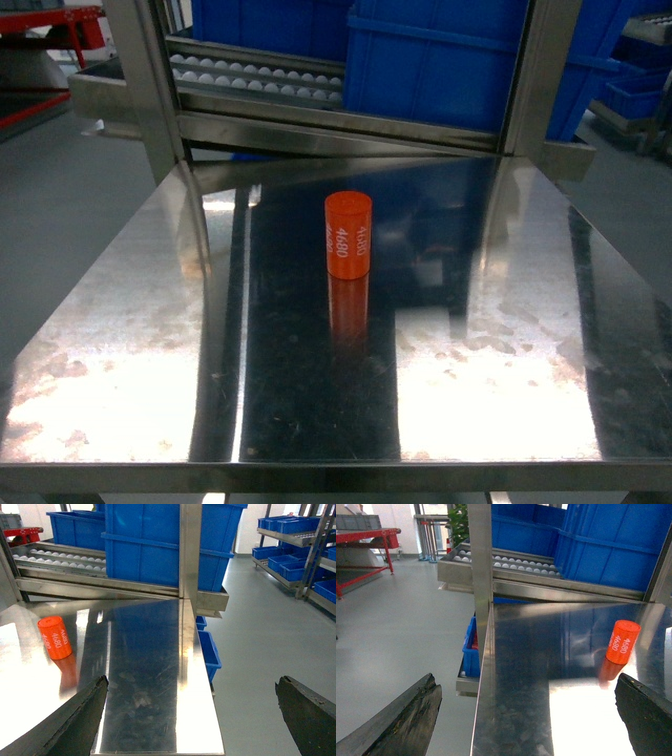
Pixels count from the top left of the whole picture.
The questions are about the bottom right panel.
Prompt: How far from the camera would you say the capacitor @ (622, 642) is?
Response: 42.1 cm.

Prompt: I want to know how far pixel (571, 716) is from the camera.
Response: 33.3 cm.

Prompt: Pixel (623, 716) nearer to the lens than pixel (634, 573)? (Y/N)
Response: Y.

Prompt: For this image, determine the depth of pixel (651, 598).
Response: 75.3 cm.

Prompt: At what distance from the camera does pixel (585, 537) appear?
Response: 72.8 cm.

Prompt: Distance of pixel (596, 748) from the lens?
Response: 28.8 cm.

